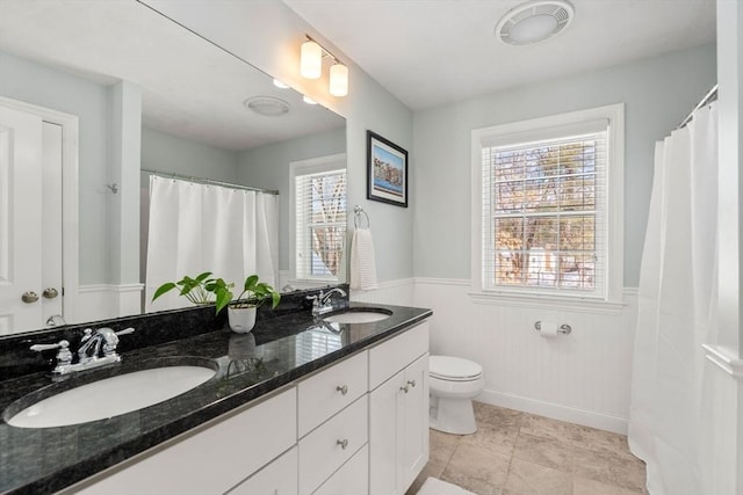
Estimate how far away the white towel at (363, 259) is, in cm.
222.5
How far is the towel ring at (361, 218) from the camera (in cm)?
229.9
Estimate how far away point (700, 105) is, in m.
1.796
